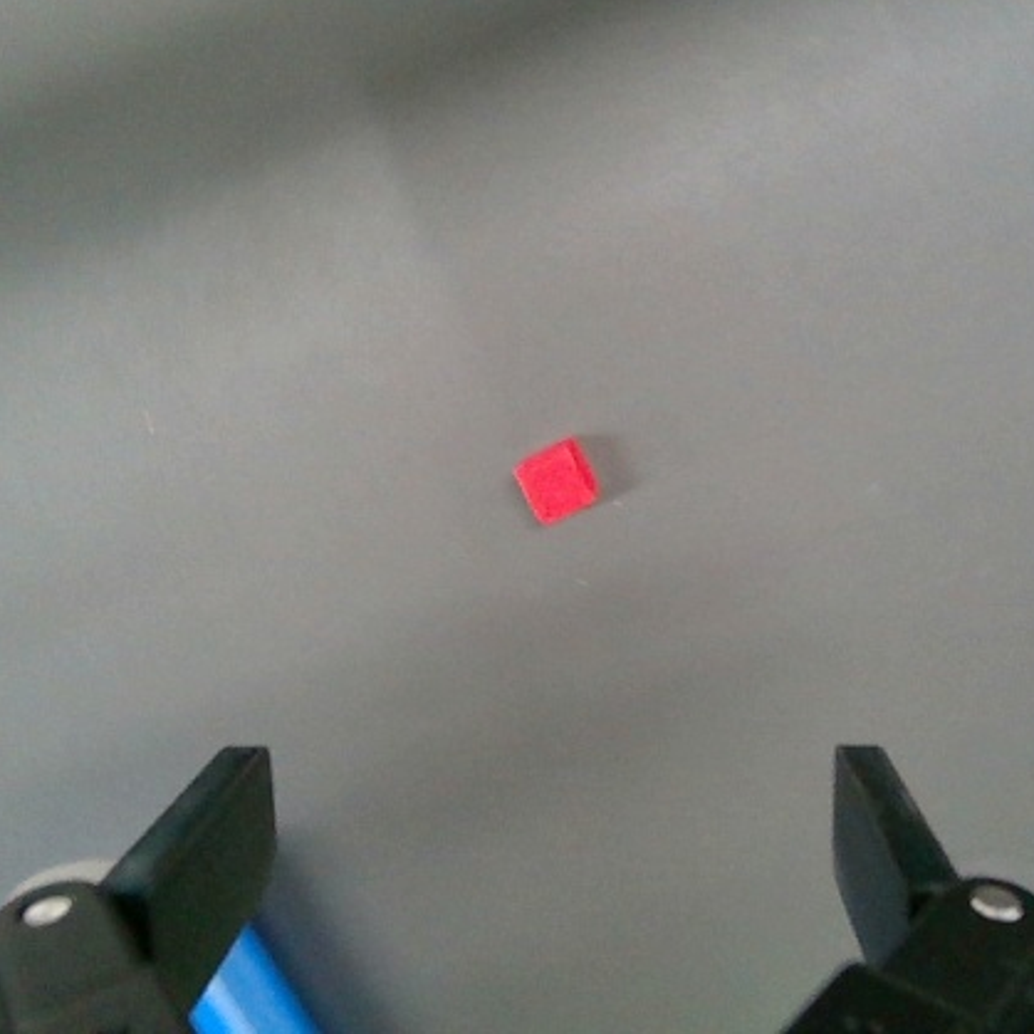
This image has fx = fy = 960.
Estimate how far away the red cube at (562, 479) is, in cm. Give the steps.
True span: about 4.3 cm
Edges: (525, 498), (589, 466)
Span in the image = sqrt((589 - 525)^2 + (498 - 466)^2) = 72 px
Depth = focal length * true span / span in the image = 960 * 4.3 / 72 = 57.3 cm
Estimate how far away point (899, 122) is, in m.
0.540
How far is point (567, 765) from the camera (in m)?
0.632
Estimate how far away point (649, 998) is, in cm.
66.0
